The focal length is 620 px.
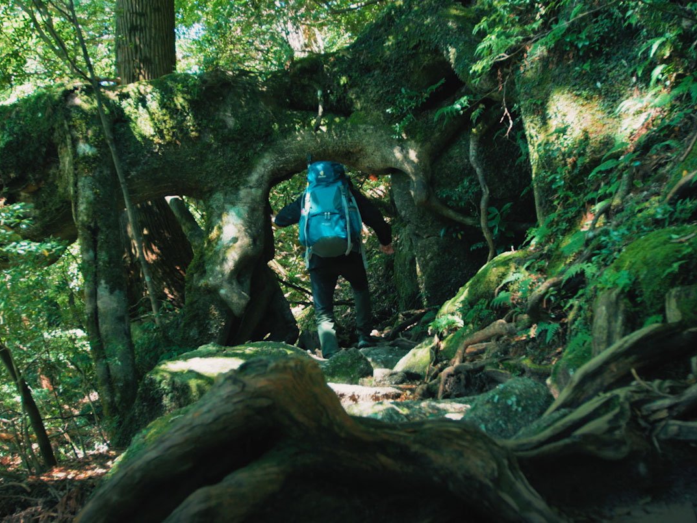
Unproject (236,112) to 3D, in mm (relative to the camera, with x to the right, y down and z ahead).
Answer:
(-1593, -2109, 8751)

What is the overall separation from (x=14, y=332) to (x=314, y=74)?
5.36 metres

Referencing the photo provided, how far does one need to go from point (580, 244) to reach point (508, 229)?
11.3 feet

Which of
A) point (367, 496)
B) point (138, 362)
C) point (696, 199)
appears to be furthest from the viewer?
point (138, 362)

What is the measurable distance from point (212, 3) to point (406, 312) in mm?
8145

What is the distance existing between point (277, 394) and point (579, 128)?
5449 millimetres

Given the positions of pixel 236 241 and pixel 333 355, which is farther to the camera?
pixel 236 241

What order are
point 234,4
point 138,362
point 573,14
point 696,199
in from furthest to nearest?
point 234,4 → point 138,362 → point 573,14 → point 696,199

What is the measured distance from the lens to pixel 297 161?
29.3 ft

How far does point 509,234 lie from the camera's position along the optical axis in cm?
852

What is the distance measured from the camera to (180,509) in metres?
2.12

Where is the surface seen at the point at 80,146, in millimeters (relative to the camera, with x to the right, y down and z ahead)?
(-3387, -1455, 7814)

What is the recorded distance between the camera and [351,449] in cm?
239

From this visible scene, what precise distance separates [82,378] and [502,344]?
197 inches

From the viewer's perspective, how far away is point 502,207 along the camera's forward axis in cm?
862

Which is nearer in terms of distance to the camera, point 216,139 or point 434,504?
point 434,504

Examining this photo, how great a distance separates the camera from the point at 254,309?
908cm

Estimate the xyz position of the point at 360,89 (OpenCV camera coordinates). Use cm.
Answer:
(17, -251, 898)

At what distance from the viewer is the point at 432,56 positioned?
8.67m

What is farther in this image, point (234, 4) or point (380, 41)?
point (234, 4)

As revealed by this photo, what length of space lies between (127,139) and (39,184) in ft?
4.59

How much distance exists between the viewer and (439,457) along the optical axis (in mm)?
2445

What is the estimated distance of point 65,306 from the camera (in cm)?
710
